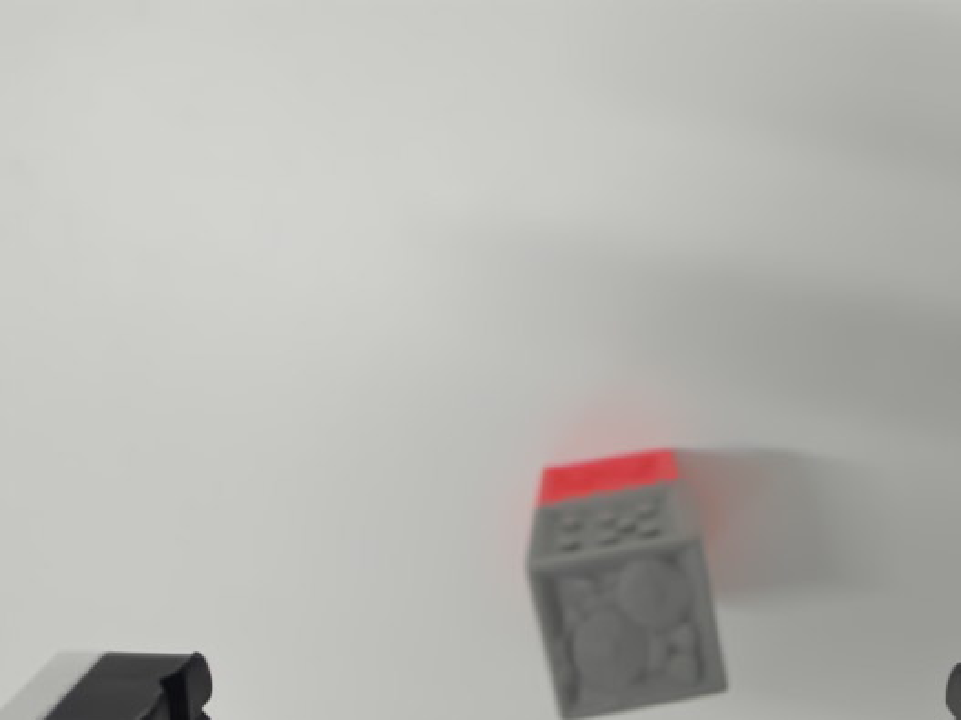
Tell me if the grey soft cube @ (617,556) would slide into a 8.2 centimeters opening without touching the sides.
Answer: Yes.
